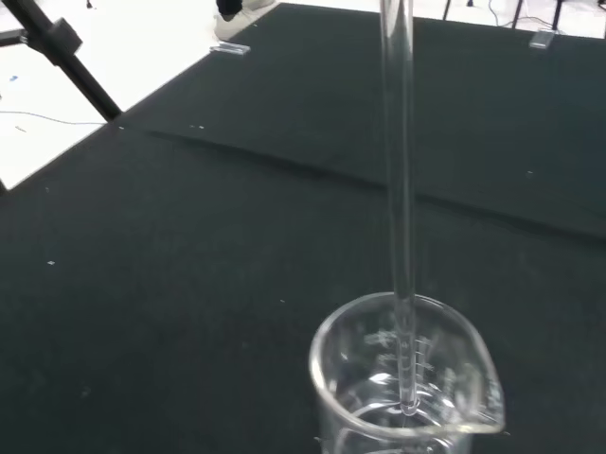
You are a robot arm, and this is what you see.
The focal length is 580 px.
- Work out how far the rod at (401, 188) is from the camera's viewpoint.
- 45.3 centimeters.
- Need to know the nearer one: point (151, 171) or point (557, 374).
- Point (557, 374).
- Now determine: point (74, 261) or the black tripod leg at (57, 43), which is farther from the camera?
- The black tripod leg at (57, 43).
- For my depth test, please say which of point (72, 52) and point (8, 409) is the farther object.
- Point (72, 52).
